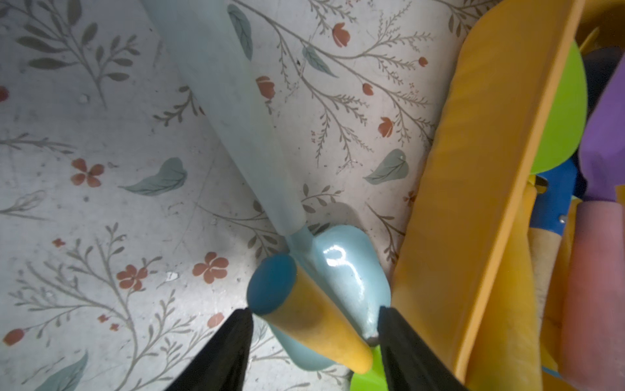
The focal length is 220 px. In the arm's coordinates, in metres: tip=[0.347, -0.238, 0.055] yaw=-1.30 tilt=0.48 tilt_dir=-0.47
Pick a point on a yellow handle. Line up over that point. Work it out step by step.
Yellow handle: at (314, 321)
Spot straight below the gripper: (311, 318)
Gap right in the image ≈ 0.001 m
Gap up in the image ≈ 0.000 m
Image right, in the arm's axes = (cos(yaw), sin(yaw)) = (cos(-1.30), sin(-1.30)) = (0.267, -0.964)
Image up, in the arm's axes = (-sin(yaw), cos(yaw)) = (0.964, 0.267)
Move = gap right × image right + gap up × image up = 0.001 × (0.267, -0.964) + 0.000 × (0.964, 0.267) = (0.000, -0.001) m
Target = tip + move = (0.347, -0.238) + (0.000, -0.001) = (0.347, -0.239) m
Length of the move = √(0.000² + (-0.001)²) = 0.001 m
Lined up before the move (within 0.02 m)? 0.001 < 0.02, so yes
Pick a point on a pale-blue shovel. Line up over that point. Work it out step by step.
Pale-blue shovel: at (341, 270)
Spot straight below the gripper: (311, 318)
Gap right in the image ≈ 0.028 m
Gap up in the image ≈ 0.005 m
Image right, in the arm's axes = (cos(yaw), sin(yaw)) = (cos(-1.30), sin(-1.30)) = (0.267, -0.964)
Image up, in the arm's axes = (-sin(yaw), cos(yaw)) = (0.964, 0.267)
Move = gap right × image right + gap up × image up = 0.028 × (0.267, -0.964) + 0.005 × (0.964, 0.267) = (0.012, -0.026) m
Target = tip + move = (0.347, -0.238) + (0.012, -0.026) = (0.359, -0.264) m
Length of the move = √(0.012² + (-0.026)²) = 0.029 m
Lined up before the move (within 0.02 m)? 0.029 ≥ 0.02, so no
